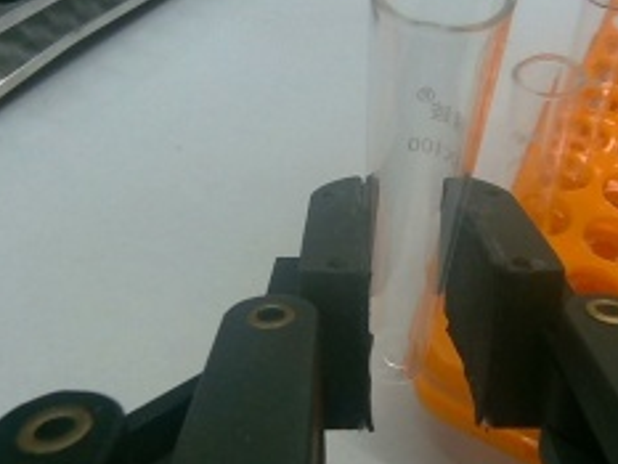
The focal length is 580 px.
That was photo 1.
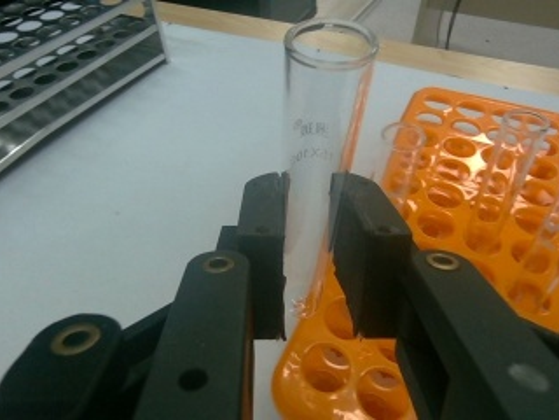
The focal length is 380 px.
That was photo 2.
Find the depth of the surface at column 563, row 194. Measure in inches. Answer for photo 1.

By my estimate, the surface at column 563, row 194 is 7.2 inches from the camera.

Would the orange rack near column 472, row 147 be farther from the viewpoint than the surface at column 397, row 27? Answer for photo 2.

Nope

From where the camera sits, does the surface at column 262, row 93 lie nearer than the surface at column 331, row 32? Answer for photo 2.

Nope

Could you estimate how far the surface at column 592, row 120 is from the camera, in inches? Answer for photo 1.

The surface at column 592, row 120 sits 8.0 inches from the camera.

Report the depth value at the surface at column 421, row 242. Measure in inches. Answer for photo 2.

The photo places the surface at column 421, row 242 at a depth of 7.2 inches.

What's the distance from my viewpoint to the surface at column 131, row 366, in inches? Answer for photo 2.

The surface at column 131, row 366 appears at a camera distance of 2.5 inches.

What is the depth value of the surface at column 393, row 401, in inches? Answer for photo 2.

The surface at column 393, row 401 has a depth from the camera of 5.4 inches.

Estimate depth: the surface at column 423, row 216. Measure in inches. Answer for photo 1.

The photo places the surface at column 423, row 216 at a depth of 3.3 inches.

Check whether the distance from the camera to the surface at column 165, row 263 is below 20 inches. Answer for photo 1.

Yep

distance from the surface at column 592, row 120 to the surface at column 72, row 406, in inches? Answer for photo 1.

The direct distance between the surface at column 592, row 120 and the surface at column 72, row 406 works out to 7.9 inches.

